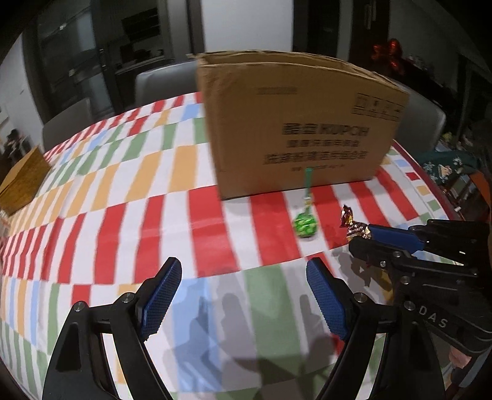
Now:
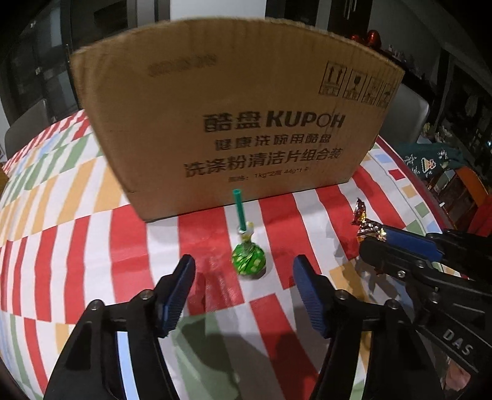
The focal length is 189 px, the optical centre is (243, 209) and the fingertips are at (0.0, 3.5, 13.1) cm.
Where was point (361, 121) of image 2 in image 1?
[379, 131]
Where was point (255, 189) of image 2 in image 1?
[308, 178]
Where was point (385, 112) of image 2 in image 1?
[397, 124]
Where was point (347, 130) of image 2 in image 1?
[370, 138]
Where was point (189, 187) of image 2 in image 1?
[265, 172]
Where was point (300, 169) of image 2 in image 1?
[338, 165]
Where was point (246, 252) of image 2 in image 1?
[307, 216]
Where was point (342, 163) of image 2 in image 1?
[366, 162]
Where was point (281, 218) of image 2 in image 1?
[324, 202]
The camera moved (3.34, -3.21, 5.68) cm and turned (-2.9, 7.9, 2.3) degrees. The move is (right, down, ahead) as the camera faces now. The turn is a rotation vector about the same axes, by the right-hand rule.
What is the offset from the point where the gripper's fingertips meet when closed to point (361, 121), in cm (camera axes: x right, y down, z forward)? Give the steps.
Match in image 1: (379, 131)
Lens distortion: too large to triangulate
Depth by eye ~ 12.0 cm
Right of the camera ~ 9.6 cm
Down from the camera ~ -7.2 cm
Offset = (right, down, depth) - fingertips = (9.6, -7.2, 12.0) - (0.0, 3.5, 13.1) = (9.6, -10.7, -1.1) cm
Is that point where the fingertips would close? no
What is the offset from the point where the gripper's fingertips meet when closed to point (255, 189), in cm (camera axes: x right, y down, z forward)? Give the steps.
Match in image 1: (308, 178)
Lens distortion: too large to triangulate
Depth by eye ~ 16.2 cm
Right of the camera = (x - centre x) * depth / focal length = (255 - 243) * 16.2 / 189 = 1.0 cm
Down from the camera = (y - centre y) * depth / focal length = (189 - 209) * 16.2 / 189 = -1.7 cm
Offset = (right, down, depth) - fingertips = (1.0, -1.7, 16.2) - (0.0, 3.5, 13.1) = (1.0, -5.2, 3.1) cm
Is that point where the fingertips would close? no
